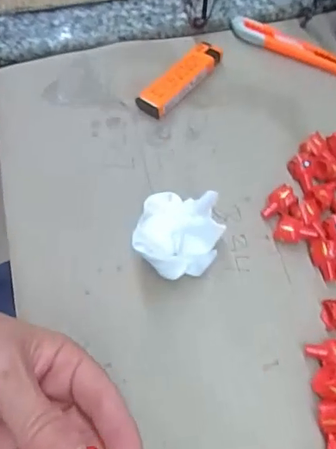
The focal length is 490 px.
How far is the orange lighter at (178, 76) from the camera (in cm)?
37.7
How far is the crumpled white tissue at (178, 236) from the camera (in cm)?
29.6
